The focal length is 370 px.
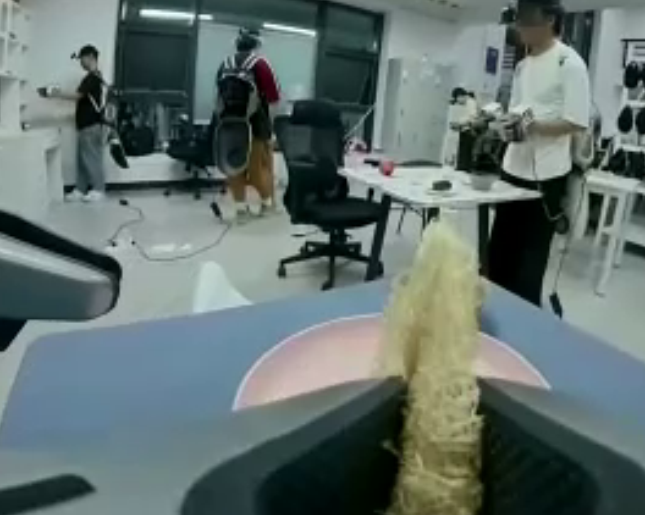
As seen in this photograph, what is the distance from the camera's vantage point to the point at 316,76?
4.696 m

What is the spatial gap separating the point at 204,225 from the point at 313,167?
1407 millimetres

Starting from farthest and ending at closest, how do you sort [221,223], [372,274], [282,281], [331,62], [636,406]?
[331,62]
[221,223]
[282,281]
[372,274]
[636,406]

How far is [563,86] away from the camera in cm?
117.9

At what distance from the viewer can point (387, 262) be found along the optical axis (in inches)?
102.67

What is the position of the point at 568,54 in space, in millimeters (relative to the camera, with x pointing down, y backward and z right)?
(-844, -1143, 989)

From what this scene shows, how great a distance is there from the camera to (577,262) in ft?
7.965

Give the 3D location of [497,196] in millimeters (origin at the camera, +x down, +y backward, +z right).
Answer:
(-232, -1310, 677)

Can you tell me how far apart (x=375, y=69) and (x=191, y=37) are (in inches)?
99.19

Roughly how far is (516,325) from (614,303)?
6.929ft

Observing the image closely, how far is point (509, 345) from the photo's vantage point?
38.4 centimetres

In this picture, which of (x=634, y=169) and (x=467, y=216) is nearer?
(x=634, y=169)

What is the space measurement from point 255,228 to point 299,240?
48.3 centimetres

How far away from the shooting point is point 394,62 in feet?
14.651

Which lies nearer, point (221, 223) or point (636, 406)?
point (636, 406)

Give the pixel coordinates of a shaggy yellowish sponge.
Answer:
(438,340)

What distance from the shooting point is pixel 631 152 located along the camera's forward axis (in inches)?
90.89

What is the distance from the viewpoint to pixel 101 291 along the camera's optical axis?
195mm
